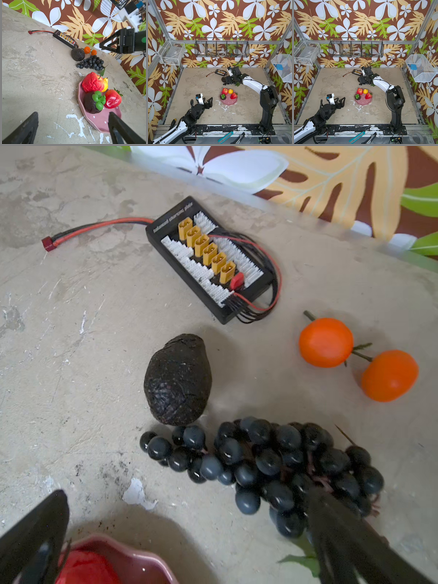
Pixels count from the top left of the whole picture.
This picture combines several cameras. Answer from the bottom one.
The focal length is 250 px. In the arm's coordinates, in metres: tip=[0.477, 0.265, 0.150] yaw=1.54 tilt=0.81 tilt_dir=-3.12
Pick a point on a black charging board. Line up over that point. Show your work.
Black charging board: pixel (210, 260)
Where the gripper would land: (193, 481)
Gap right in the image ≈ 0.018 m
Gap up in the image ≈ 0.202 m
Image right, in the arm's axes = (cos(yaw), sin(yaw)) = (cos(1.54), sin(1.54)) = (0.031, 1.000)
Image up, in the arm's axes = (-sin(yaw), cos(yaw)) = (-1.000, 0.031)
Move = gap right × image right + gap up × image up = 0.018 × (0.031, 1.000) + 0.202 × (-1.000, 0.031) = (-0.201, 0.024) m
Goal = tip + move = (0.477, 0.265) + (-0.201, 0.024) = (0.276, 0.289) m
Length of the move = √((-0.201)² + 0.024²) = 0.202 m
Lined up before the move (within 0.02 m)? 0.202 ≥ 0.02, so no
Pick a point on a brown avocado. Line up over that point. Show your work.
Brown avocado: pixel (177, 378)
Where the gripper would land: (193, 481)
Gap right in the image ≈ -0.012 m
Gap up in the image ≈ 0.070 m
Image right, in the arm's axes = (cos(yaw), sin(yaw)) = (cos(1.54), sin(1.54)) = (0.031, 1.000)
Image up, in the arm's axes = (-sin(yaw), cos(yaw)) = (-1.000, 0.031)
Move = gap right × image right + gap up × image up = -0.012 × (0.031, 1.000) + 0.070 × (-1.000, 0.031) = (-0.070, -0.010) m
Goal = tip + move = (0.477, 0.265) + (-0.070, -0.010) = (0.407, 0.255) m
Length of the move = √((-0.070)² + (-0.010)²) = 0.071 m
Lined up before the move (within 0.02 m)? 0.071 ≥ 0.02, so no
